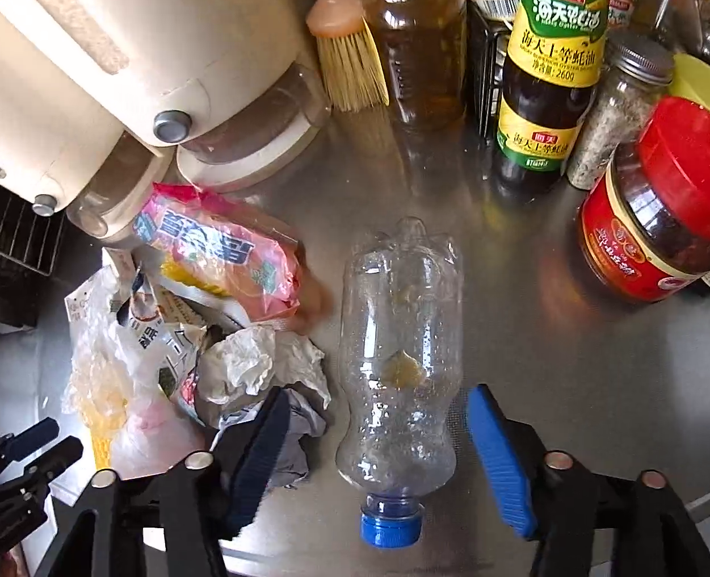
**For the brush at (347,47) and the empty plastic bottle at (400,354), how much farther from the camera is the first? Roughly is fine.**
around 5 centimeters

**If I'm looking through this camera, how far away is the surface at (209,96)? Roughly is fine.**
around 18 centimeters

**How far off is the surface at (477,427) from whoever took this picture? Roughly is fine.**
around 10 centimeters

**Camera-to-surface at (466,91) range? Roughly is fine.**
around 22 centimeters

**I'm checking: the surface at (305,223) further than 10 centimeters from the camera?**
yes

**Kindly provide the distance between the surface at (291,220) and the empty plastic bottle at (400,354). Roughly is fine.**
around 14 centimeters

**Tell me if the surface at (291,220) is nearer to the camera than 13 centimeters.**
no

